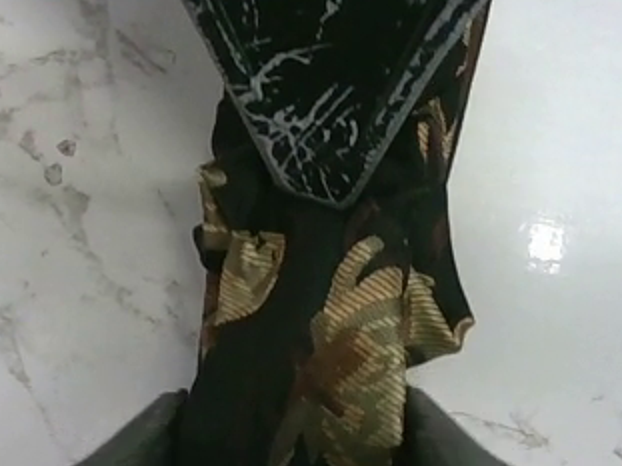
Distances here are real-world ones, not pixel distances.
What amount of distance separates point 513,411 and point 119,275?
8.2 cm

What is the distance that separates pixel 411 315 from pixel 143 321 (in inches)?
2.10

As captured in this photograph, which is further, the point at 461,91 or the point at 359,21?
the point at 461,91

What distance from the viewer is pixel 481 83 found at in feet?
0.466

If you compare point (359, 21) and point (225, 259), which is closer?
point (359, 21)

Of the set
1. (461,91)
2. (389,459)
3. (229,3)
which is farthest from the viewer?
(461,91)

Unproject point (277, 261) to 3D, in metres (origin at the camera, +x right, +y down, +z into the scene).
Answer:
(-0.005, 0.004, 0.121)

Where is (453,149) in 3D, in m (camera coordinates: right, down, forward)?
(0.025, -0.015, 0.142)

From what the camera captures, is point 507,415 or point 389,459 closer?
point 389,459

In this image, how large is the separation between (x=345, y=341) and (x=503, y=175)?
0.163 ft

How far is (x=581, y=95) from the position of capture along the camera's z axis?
5.64 inches

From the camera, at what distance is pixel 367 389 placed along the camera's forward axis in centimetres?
11.6

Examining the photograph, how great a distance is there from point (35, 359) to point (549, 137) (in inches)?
4.14

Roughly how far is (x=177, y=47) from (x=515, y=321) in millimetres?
81

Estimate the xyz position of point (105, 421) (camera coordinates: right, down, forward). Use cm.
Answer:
(-4.1, 3.7, 15.3)

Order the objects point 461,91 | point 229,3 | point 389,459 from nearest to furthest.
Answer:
point 229,3 < point 389,459 < point 461,91

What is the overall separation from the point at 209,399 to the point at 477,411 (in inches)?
2.40

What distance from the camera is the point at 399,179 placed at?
0.124 m

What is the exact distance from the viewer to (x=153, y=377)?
15.1cm

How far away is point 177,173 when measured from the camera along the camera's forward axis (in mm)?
143

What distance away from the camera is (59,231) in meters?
0.145

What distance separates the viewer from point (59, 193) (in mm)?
143

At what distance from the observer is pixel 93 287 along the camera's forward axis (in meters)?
0.147
